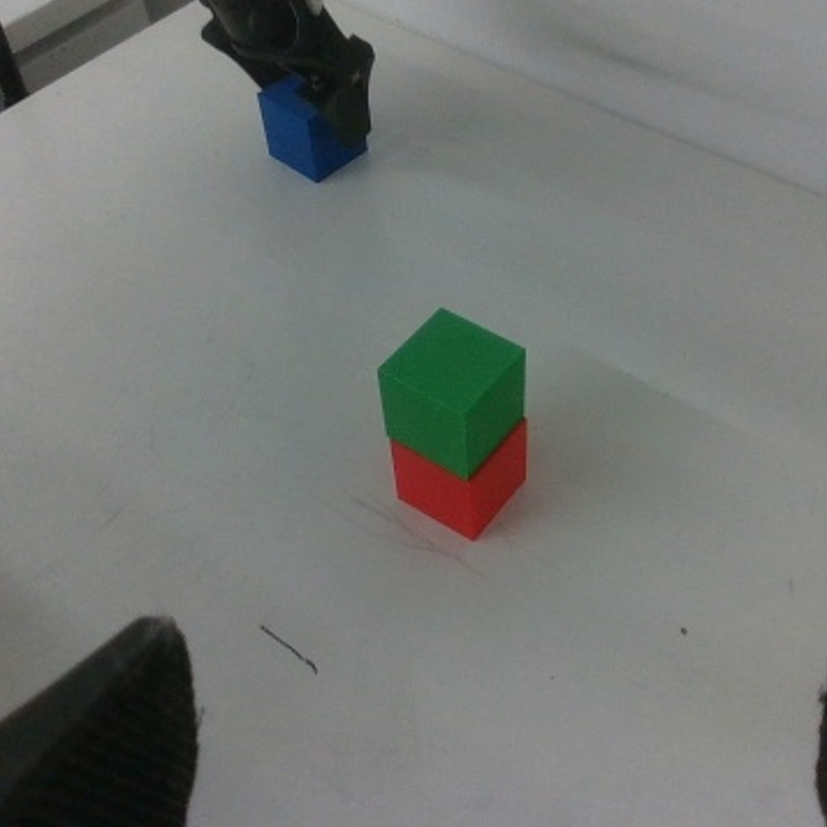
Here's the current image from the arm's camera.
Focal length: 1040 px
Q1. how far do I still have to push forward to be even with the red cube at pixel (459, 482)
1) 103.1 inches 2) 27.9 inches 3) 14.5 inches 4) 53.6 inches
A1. 3) 14.5 inches

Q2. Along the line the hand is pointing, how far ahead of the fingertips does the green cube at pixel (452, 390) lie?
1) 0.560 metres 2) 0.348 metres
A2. 2) 0.348 metres

